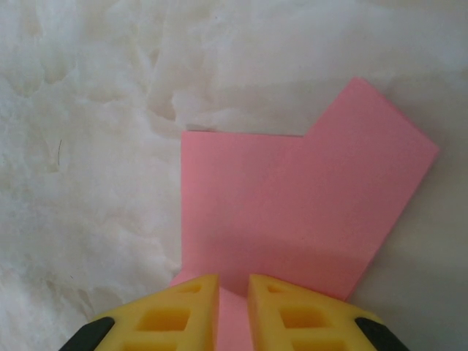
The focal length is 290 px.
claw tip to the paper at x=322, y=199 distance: 4 cm
